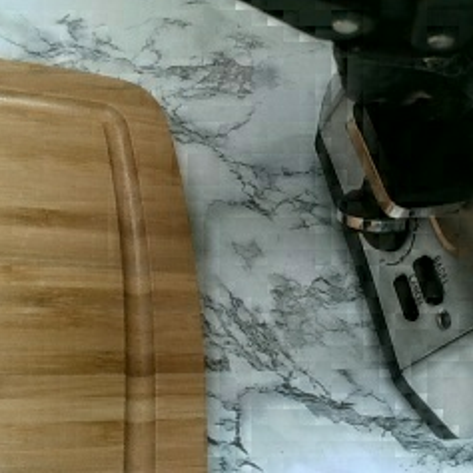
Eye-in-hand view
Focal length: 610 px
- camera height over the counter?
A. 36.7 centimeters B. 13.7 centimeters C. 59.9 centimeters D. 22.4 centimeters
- D. 22.4 centimeters
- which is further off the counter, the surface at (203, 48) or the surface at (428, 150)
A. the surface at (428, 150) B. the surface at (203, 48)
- A. the surface at (428, 150)
